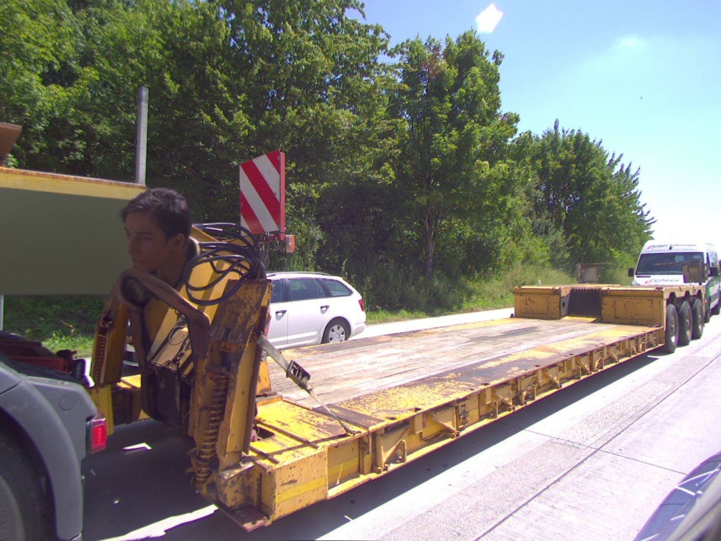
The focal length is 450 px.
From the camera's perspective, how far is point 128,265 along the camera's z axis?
1966mm

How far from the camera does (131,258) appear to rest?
187 centimetres

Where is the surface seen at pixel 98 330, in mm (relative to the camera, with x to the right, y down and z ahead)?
(-2384, 527, 3913)

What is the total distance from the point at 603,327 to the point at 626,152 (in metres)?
40.3

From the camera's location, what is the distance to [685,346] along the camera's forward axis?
9056 mm

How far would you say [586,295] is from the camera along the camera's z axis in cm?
968

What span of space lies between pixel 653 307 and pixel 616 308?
0.59m

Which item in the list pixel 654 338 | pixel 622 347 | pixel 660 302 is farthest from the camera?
pixel 660 302

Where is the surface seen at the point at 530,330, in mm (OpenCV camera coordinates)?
(2621, 897, 7187)

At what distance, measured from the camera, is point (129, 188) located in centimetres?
180

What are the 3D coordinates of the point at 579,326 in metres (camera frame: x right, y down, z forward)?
(3.64, 0.90, 7.80)

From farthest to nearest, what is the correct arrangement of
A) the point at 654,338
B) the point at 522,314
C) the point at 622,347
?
the point at 522,314, the point at 654,338, the point at 622,347

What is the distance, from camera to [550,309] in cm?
962

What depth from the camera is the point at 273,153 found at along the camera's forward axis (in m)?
2.45

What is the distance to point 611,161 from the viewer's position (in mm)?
40550

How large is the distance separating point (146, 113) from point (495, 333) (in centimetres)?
568

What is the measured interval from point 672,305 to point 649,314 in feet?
2.09

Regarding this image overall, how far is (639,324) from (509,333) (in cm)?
299

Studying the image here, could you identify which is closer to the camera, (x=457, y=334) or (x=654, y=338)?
(x=457, y=334)

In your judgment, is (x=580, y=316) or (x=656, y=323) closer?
(x=656, y=323)

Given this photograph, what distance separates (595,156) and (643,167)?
7.40 meters

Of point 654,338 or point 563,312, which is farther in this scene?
point 563,312

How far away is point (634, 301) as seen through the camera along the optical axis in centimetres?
860
